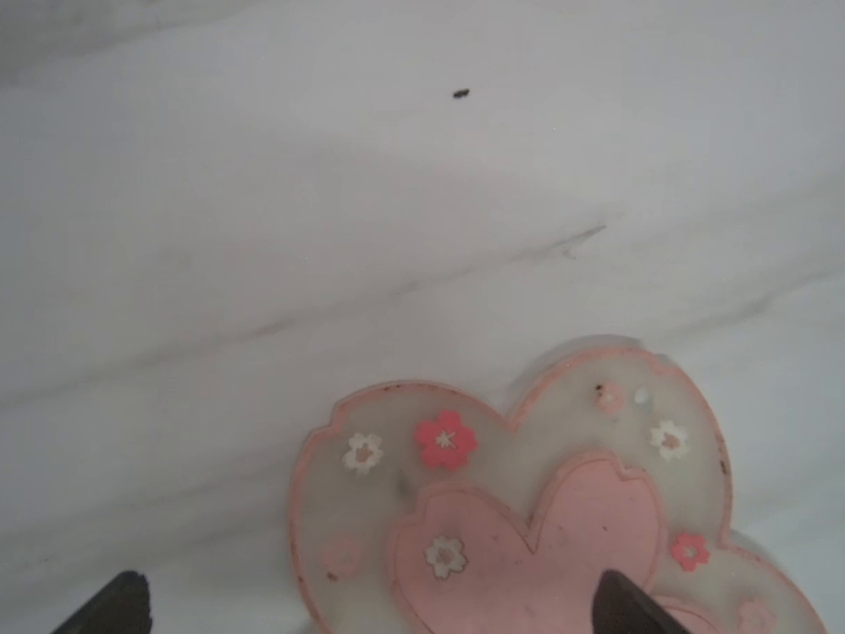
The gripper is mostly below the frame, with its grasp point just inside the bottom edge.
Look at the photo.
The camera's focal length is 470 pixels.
How far am I from the translucent pink flower coaster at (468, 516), measured at the fingertips? A rough figure will do. -> 4 centimeters
